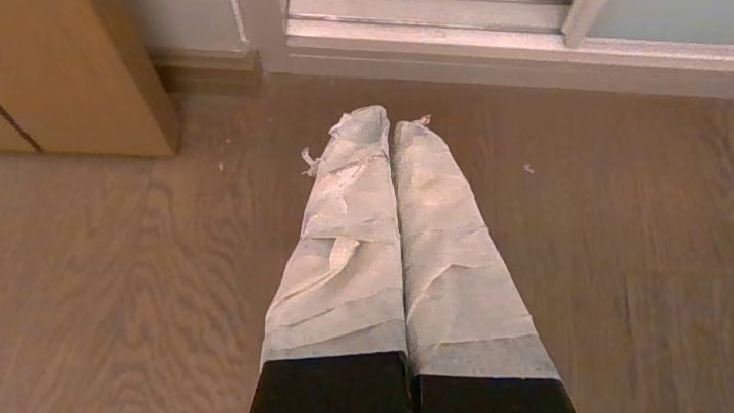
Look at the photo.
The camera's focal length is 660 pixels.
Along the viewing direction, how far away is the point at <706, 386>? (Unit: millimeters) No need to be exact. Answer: 708 mm
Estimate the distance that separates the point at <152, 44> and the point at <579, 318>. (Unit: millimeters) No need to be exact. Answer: 558 mm
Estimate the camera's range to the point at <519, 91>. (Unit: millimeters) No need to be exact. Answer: 819 mm
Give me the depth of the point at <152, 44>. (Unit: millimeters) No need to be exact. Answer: 728 mm
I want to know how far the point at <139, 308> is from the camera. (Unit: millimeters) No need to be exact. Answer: 707 mm
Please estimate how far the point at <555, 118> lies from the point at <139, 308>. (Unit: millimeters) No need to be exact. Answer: 529 mm
